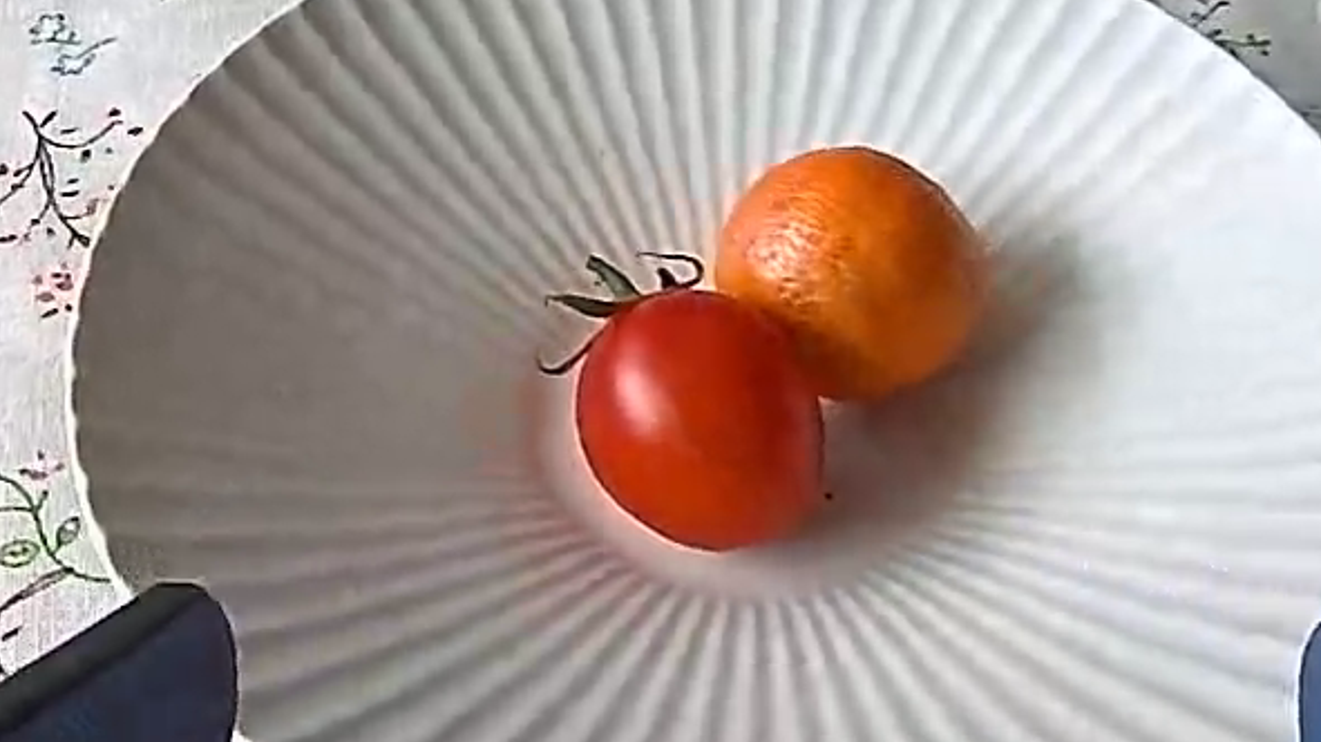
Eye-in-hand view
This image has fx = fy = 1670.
**Suppose a life-size photo of the red tomato located at (702, 419) is scaled to the real-world size of the white ribbed plate located at (419, 128). Does it get reduced?**
no

**Would a computed width ratio of the white ribbed plate located at (419, 128) over the red tomato located at (702, 419) below one be a mistake?**
yes

